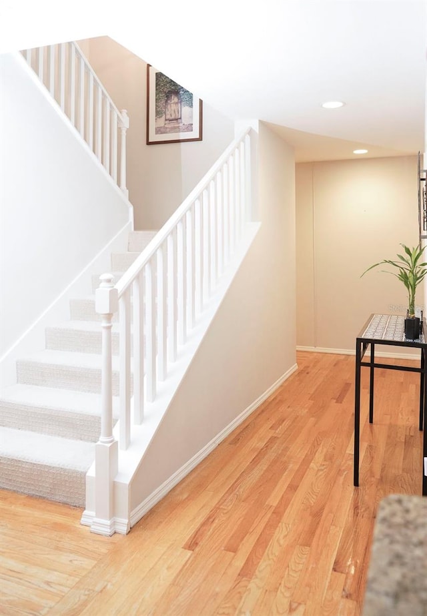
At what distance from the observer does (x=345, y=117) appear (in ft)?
12.4

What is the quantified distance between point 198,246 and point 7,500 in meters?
1.76

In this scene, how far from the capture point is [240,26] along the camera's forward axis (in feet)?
7.34

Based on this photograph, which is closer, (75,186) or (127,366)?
(127,366)

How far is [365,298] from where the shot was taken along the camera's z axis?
588cm

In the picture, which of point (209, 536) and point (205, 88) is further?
point (205, 88)

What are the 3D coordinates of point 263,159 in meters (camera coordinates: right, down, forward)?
(0.41, -1.22, 4.04)

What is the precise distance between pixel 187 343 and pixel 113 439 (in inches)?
33.9

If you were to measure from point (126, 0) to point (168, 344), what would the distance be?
1.68 m

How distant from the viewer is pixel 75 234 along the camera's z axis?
3.73 m

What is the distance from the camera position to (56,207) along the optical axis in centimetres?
352

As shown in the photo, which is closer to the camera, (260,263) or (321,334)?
(260,263)

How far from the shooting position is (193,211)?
303 cm

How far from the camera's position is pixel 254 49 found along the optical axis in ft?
8.16

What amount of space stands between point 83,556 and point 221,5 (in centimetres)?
235

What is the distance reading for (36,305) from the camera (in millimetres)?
3402

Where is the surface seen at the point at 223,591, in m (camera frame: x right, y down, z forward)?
(0.04, 1.04, 1.80)

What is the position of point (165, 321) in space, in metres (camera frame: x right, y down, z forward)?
(-0.26, 0.07, 2.65)

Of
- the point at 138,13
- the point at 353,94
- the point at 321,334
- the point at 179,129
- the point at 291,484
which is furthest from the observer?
the point at 321,334

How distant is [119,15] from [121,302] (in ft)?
4.10

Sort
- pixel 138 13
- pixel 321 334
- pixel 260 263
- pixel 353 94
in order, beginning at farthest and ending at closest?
1. pixel 321 334
2. pixel 260 263
3. pixel 353 94
4. pixel 138 13

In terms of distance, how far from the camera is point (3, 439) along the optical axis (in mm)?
2732

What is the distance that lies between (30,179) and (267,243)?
194 centimetres
